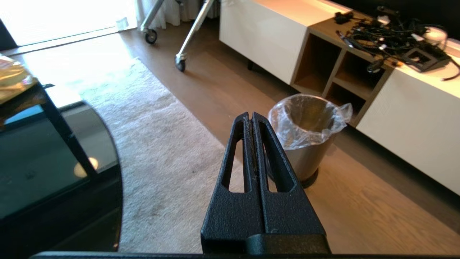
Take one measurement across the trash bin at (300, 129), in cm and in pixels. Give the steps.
Physical size ≈ 22.2 cm
Endpoints: (269, 111), (328, 146)
Apparent size = √((328 − 269)² + (146 − 111)²) = 69 px
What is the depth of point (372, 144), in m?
1.115
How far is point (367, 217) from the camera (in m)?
0.864
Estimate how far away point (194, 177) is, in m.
0.928
